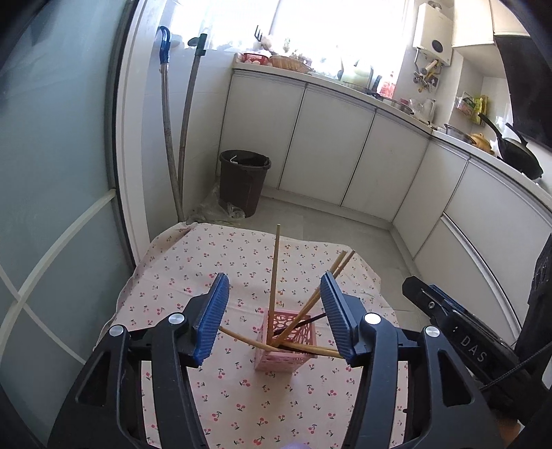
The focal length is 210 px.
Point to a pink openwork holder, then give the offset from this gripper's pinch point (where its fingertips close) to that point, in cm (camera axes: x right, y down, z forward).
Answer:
[278, 362], offset (0.4, 16.8, 13.9)

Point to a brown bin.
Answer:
[243,179]

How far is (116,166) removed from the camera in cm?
27.5

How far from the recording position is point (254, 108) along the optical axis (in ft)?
3.36

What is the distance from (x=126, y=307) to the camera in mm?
312

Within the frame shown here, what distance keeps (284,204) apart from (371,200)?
1.810 feet

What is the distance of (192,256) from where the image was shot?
0.47 meters

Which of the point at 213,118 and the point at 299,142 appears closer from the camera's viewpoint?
the point at 213,118

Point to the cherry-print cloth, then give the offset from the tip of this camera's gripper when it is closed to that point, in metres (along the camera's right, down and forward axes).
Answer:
(193, 275), offset (-0.179, 0.074, 0.299)

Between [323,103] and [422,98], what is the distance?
1.07 meters

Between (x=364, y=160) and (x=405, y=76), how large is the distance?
991mm

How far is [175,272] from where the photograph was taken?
16.65 inches

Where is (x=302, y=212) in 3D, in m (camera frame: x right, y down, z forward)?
(0.159, -0.083, 1.299)

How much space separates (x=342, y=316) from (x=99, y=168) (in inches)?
15.01

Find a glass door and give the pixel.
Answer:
[52, 172]

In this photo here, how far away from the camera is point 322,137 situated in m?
1.07

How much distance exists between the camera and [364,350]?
0.214 ft

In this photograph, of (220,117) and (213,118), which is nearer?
(213,118)

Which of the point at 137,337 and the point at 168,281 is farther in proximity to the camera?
the point at 168,281

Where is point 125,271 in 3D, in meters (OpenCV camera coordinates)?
(-0.342, 0.104, 0.385)

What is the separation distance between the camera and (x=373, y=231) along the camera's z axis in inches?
52.18
